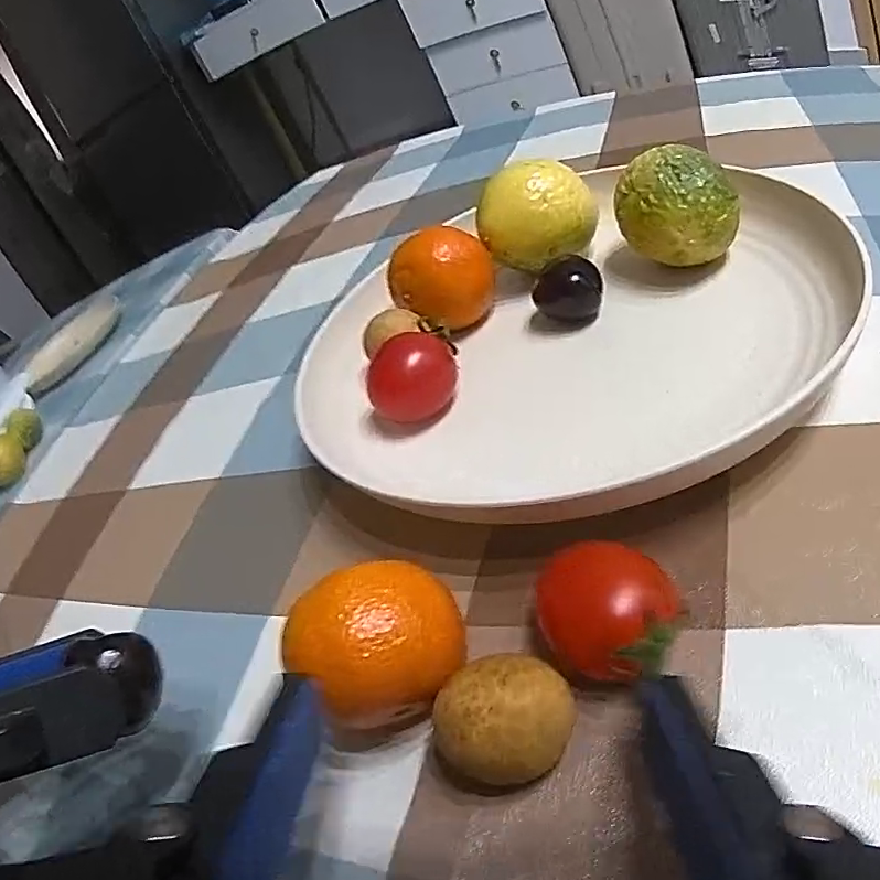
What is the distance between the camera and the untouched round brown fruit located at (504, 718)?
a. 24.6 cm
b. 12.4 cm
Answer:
b.
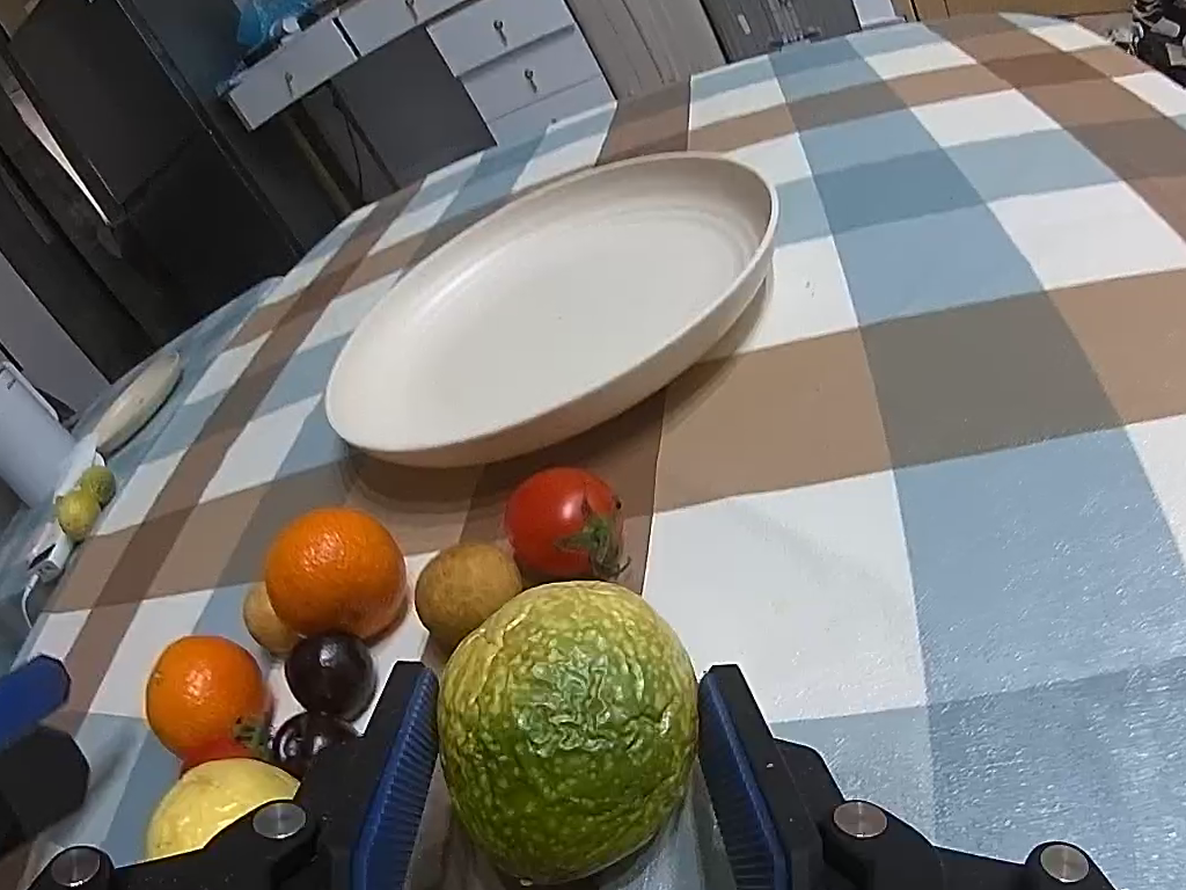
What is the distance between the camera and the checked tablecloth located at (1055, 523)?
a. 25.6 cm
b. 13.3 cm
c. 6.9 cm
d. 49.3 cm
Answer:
b.
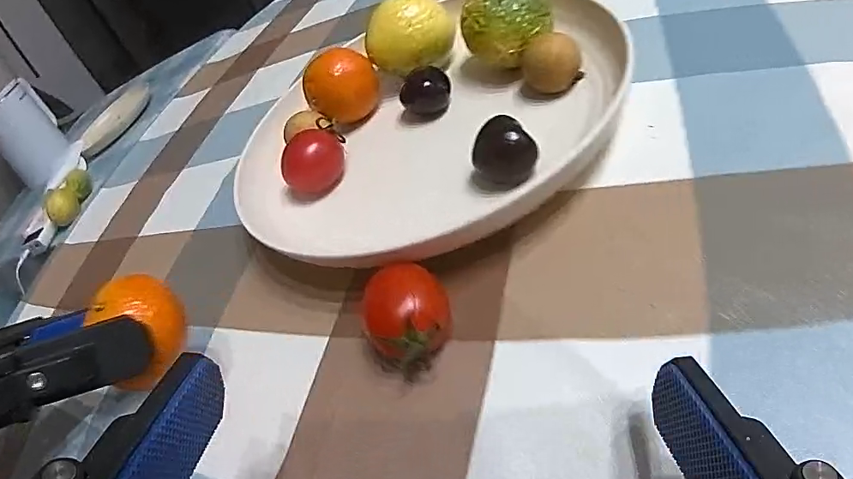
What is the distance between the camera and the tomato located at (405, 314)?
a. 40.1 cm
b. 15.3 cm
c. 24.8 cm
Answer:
b.
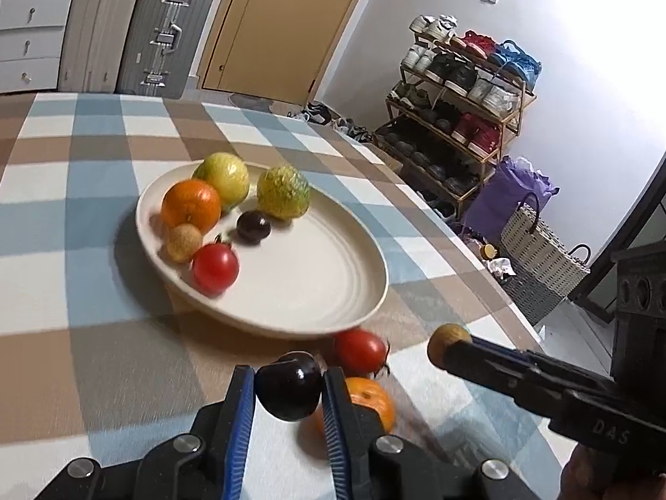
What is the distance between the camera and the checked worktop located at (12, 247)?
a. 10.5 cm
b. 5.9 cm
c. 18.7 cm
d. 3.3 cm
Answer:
c.
